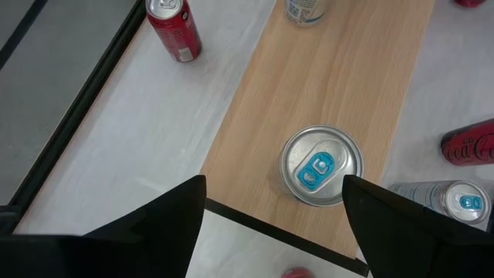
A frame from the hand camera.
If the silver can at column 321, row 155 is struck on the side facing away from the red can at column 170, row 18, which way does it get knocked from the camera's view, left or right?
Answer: left
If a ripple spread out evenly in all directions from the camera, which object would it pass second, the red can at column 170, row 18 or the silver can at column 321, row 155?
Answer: the red can
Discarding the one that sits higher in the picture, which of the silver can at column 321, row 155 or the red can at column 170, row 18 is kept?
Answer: the silver can
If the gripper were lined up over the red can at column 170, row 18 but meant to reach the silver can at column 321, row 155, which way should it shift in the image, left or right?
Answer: right
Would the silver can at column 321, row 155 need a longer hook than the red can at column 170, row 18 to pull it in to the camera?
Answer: no
